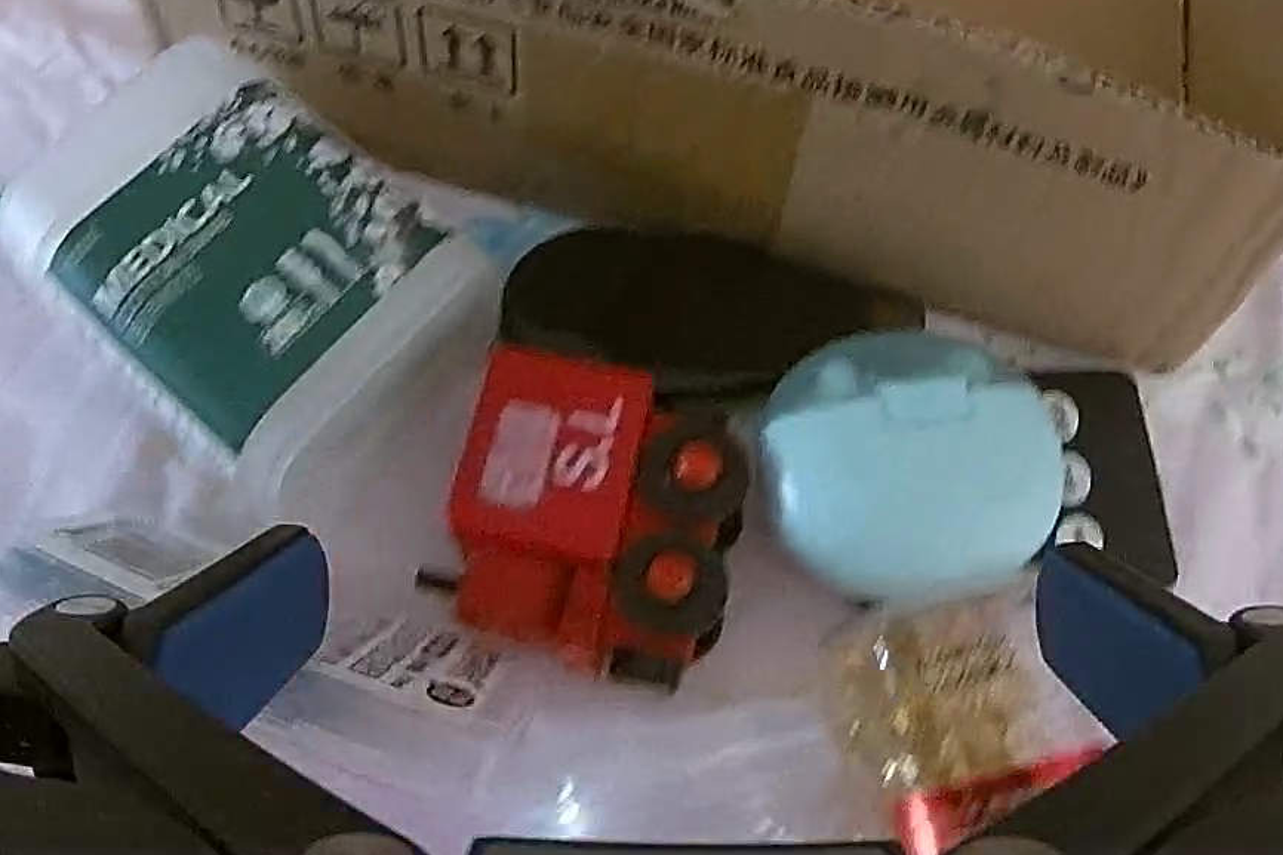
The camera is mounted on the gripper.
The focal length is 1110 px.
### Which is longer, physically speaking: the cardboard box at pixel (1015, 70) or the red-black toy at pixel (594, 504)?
the cardboard box

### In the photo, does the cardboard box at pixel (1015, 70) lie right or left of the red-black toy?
right

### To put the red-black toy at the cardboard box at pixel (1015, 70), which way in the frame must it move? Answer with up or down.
up

